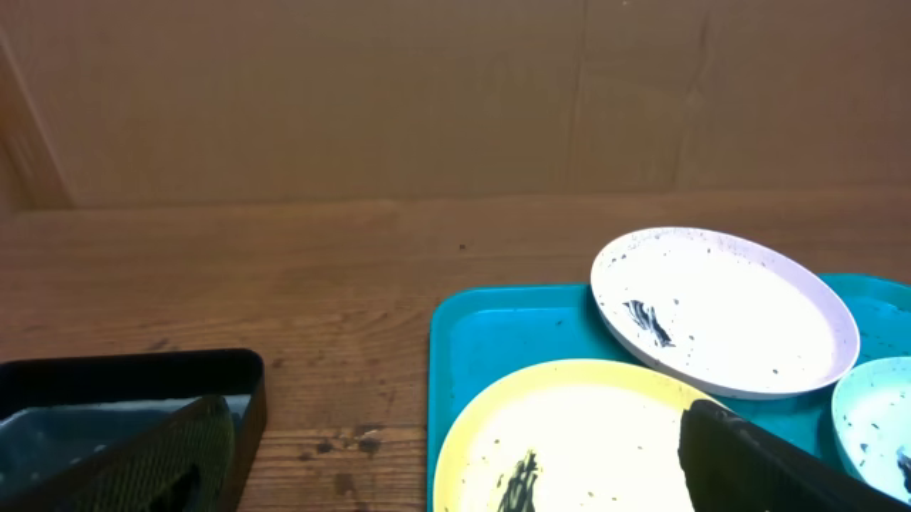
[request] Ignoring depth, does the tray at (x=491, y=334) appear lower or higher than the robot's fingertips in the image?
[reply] higher
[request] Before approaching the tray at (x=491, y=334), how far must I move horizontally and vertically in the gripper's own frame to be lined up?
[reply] 28 mm right, 146 mm down
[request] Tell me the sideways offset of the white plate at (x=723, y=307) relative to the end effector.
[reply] 218 mm right
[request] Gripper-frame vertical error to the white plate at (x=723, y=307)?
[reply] 131 mm down
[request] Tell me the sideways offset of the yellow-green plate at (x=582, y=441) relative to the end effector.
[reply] 76 mm right
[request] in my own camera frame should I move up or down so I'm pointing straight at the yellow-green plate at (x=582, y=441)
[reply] down
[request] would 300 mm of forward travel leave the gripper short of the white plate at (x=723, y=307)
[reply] no
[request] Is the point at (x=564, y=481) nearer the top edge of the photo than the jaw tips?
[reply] no
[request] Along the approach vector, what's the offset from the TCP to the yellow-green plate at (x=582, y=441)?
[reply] 129 mm
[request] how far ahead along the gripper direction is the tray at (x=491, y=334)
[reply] 233 mm
